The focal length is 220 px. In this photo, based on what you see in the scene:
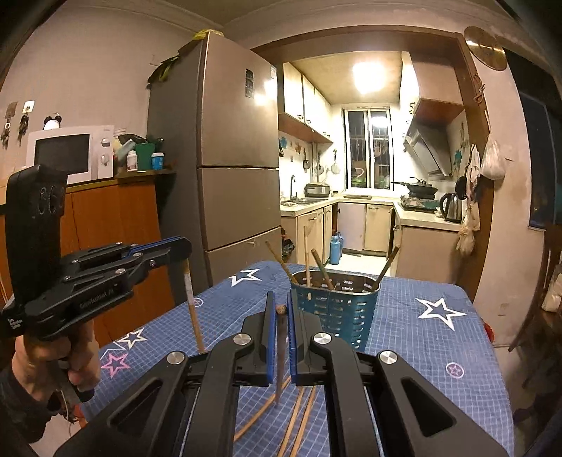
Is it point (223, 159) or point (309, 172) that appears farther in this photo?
point (309, 172)

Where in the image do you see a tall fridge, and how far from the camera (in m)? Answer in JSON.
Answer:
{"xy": [232, 158], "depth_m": 0.903}

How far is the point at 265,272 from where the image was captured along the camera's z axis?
2.472 ft

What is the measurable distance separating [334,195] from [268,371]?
330.1cm

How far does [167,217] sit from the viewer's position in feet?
3.32

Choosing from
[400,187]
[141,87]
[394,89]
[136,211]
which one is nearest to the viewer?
[136,211]

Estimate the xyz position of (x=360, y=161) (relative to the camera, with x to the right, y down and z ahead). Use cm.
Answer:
(129.1, -123.7, 313.9)

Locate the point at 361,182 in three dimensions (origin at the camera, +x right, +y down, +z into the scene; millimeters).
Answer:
(1306, -909, 3220)

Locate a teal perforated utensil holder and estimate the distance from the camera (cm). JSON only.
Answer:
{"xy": [337, 313], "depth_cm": 32.4}

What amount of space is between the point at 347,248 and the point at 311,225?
1260 mm

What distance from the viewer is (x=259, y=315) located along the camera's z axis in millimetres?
104

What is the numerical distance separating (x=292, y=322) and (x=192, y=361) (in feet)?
0.16

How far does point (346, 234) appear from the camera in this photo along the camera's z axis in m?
2.97

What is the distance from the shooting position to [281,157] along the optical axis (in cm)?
250.8

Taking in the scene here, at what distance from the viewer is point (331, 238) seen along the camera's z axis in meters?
2.70

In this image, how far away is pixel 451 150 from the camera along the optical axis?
138.4 centimetres

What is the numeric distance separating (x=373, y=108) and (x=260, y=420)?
3721 millimetres

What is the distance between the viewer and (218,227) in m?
0.90

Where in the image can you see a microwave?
[70, 155]

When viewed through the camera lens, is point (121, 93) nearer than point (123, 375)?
No
